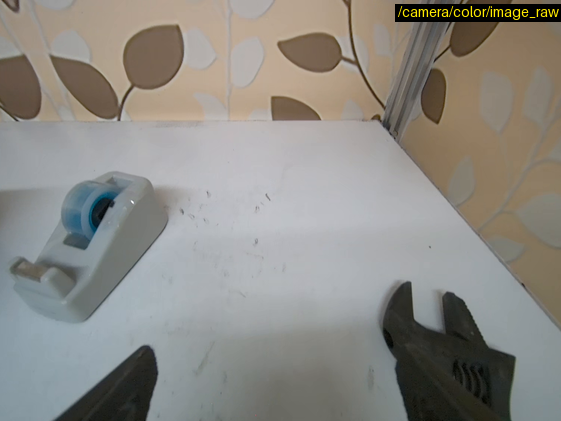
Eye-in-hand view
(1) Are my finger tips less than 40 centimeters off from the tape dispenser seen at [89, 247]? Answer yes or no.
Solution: yes
